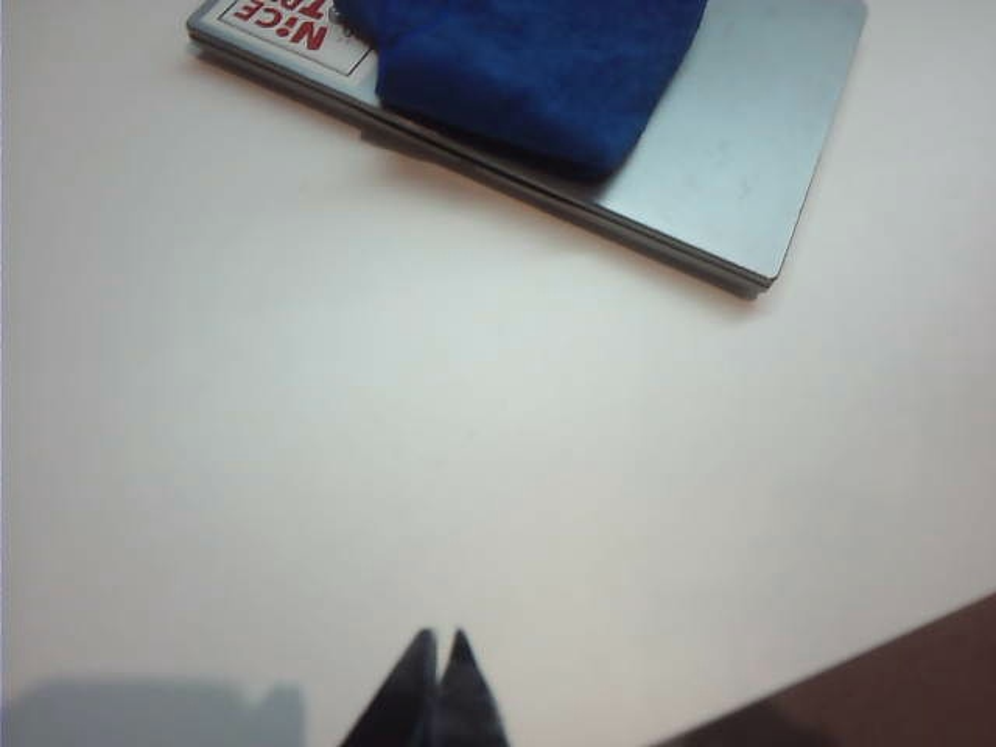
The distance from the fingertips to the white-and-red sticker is 36 cm.
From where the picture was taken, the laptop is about 35 cm away.
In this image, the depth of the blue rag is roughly 34 cm.
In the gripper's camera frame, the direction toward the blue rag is up.
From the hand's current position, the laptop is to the right.
